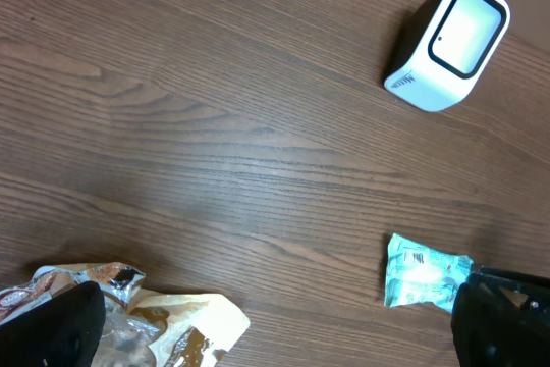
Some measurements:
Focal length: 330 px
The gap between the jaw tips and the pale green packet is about 386 mm.
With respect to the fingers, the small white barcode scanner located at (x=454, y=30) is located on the right.
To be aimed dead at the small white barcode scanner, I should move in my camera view up.
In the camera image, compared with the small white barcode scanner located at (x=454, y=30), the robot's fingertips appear lower.
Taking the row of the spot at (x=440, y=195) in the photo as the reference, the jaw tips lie below it.
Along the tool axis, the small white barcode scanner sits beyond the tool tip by 331 mm.
